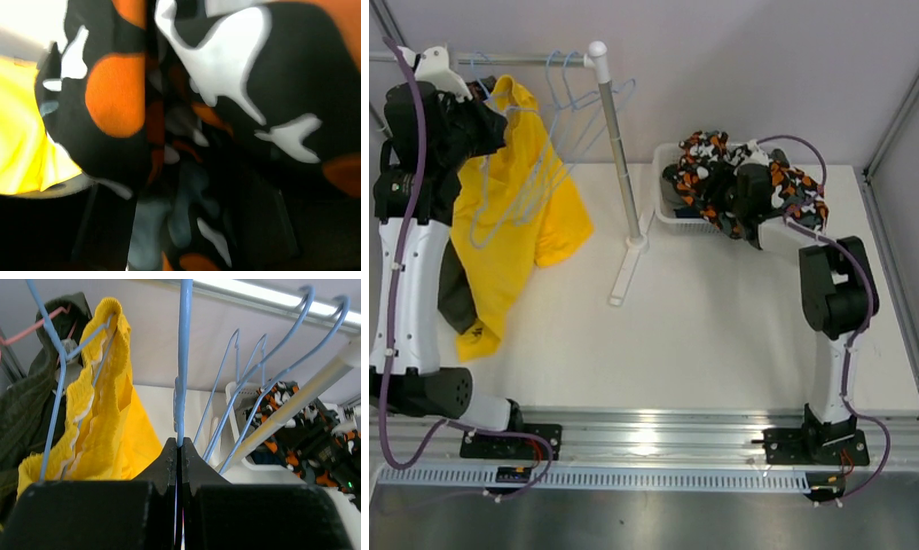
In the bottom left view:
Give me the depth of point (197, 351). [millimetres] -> 580mm
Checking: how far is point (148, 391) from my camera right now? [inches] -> 26.9in
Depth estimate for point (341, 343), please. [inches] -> 23.4in
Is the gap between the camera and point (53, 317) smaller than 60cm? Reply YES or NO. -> YES
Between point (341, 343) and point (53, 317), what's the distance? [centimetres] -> 67.6cm
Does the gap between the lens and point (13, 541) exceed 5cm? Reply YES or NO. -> NO
